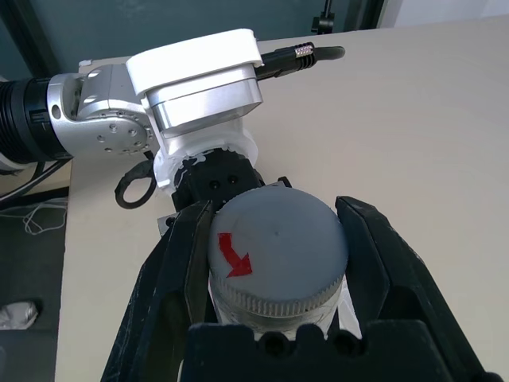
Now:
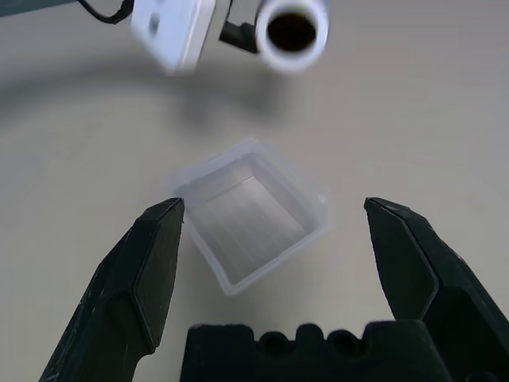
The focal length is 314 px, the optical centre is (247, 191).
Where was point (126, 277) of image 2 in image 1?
on the gripper
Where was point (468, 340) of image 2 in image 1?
on the gripper
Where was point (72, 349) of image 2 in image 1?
on the gripper
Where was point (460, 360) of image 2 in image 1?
on the gripper
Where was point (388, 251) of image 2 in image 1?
on the gripper
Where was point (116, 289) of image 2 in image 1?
on the gripper
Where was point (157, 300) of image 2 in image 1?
on the gripper
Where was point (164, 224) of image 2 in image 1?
on the gripper
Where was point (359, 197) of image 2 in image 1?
hidden
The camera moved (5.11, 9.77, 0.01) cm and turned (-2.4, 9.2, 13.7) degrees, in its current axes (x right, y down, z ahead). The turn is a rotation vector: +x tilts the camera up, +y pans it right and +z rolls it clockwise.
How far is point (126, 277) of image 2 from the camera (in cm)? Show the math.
Same point in image 1: it moves with the camera, so can't triangulate
Estimated depth ≈ 7.8 cm
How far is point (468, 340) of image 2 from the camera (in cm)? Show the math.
Same point in image 1: it moves with the camera, so can't triangulate
Estimated depth ≈ 7.2 cm
